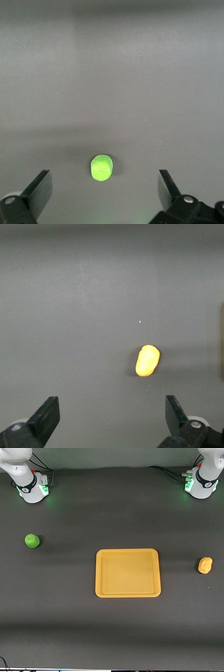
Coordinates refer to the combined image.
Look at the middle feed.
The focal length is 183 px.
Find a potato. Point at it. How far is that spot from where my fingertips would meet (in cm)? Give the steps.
Where the fingertips would meet: at (112, 408), depth ≈ 16.4 cm
Potato: at (147, 360), depth ≈ 49.9 cm
Forward = object depth − fingertip depth = 49.9 − 16.4 = 33.5 cm
Right of the fingertips ≈ 7.4 cm
Down from the fingertips ≈ -0.3 cm
Distance = √(forward² + right² + down²) = √(33.5² + 7.4² + (-0.3)²) = 34.3 cm
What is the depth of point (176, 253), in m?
0.506
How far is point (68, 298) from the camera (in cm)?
53.1
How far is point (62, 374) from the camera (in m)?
0.567
